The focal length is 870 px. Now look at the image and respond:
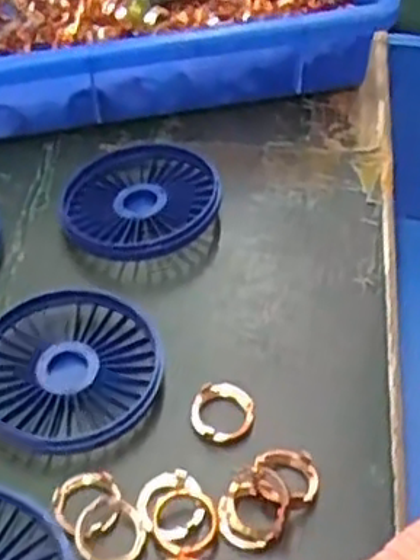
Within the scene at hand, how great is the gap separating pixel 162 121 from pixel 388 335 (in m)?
0.20

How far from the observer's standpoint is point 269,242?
469mm

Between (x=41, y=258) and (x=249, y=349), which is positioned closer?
(x=249, y=349)

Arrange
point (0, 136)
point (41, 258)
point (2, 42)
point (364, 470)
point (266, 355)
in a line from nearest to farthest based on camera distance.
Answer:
1. point (364, 470)
2. point (266, 355)
3. point (41, 258)
4. point (0, 136)
5. point (2, 42)

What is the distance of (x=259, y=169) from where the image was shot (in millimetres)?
511

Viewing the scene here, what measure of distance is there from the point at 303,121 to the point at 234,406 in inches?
8.16

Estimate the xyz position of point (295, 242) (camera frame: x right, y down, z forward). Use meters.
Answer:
(0.046, -0.020, 0.468)

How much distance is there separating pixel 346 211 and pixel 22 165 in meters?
0.19

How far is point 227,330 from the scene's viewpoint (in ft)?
1.40

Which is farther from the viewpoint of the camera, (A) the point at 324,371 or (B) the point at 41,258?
(B) the point at 41,258

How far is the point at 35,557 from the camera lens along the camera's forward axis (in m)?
0.34

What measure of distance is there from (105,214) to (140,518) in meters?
0.18

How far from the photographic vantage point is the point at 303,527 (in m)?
0.36

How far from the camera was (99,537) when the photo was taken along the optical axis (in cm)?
35.7

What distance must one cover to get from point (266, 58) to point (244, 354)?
7.55 inches

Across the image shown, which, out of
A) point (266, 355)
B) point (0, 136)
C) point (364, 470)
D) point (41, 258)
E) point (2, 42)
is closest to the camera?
point (364, 470)

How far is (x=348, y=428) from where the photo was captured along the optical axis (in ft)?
1.28

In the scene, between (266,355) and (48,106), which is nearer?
(266,355)

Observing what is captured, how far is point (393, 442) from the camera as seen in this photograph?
0.39m

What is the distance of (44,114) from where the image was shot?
522mm

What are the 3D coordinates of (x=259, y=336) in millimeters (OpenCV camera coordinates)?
(24, 28, 427)

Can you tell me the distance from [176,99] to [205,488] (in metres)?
0.25

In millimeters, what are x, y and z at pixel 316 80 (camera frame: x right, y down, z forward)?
(65, -123, 538)
